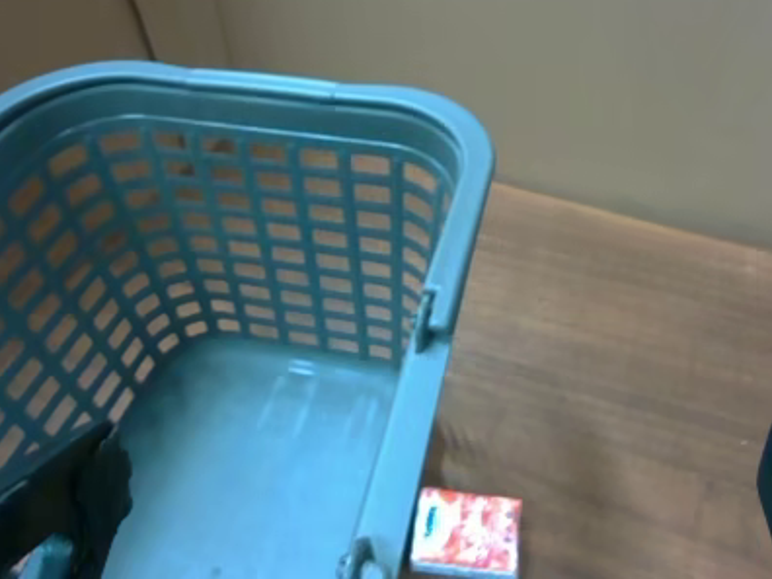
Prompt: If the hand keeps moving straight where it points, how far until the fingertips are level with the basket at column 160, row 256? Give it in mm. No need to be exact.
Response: 354 mm along the approach axis.

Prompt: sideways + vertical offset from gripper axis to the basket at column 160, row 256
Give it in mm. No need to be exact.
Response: It's 219 mm to the left and 159 mm down in the gripper's frame.

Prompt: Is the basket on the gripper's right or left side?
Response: The basket? left.

